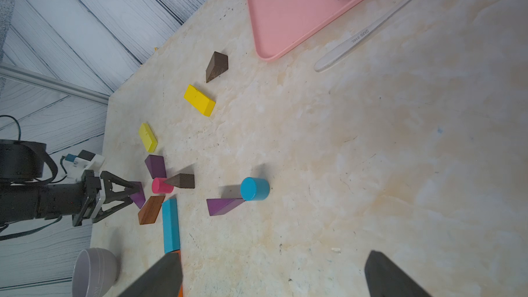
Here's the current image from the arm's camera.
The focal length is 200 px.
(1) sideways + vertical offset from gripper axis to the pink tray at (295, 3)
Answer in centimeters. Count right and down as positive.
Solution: [2.7, -13.6]
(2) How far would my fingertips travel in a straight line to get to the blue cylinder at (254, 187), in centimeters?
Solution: 15.7
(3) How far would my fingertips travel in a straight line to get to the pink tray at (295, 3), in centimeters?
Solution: 32.1
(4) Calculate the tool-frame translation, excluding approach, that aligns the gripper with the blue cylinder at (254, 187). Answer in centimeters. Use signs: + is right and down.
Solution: [-2.8, 6.8]
